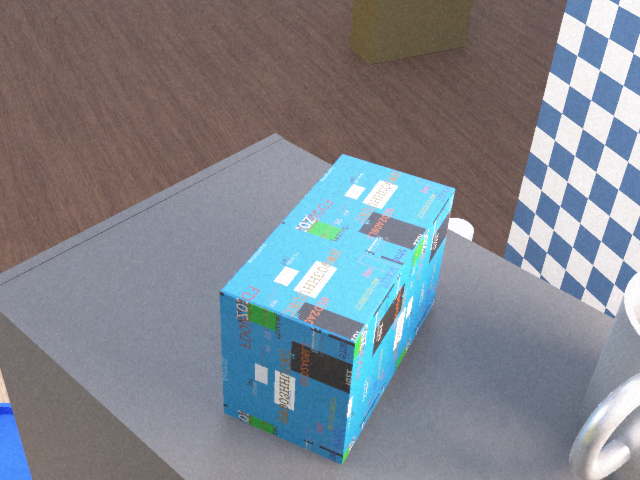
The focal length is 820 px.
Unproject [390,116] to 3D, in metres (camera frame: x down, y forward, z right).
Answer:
(-0.378, 2.517, 0.216)

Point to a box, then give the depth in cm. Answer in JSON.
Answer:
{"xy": [332, 304], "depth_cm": 32.5}

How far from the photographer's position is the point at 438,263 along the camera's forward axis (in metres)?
0.41

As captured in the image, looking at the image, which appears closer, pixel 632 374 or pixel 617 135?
pixel 632 374

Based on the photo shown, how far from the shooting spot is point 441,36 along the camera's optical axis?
2.84 m

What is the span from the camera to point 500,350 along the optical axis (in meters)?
0.42

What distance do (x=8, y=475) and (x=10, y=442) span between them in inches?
1.50

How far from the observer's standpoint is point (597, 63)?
92.2 cm

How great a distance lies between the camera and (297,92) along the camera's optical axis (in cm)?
260.6

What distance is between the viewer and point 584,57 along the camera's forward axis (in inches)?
36.92

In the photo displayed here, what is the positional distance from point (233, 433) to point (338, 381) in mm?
69

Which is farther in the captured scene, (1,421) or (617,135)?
(617,135)

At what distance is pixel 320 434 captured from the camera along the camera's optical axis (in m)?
0.35

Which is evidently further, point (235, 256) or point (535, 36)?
point (535, 36)

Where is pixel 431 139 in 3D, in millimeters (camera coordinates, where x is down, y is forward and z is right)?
(-296, 2425, 329)

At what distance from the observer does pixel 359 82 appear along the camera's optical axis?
267.8 cm

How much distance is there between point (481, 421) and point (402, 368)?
0.152 feet

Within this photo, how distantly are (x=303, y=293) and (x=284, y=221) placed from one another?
0.05 m
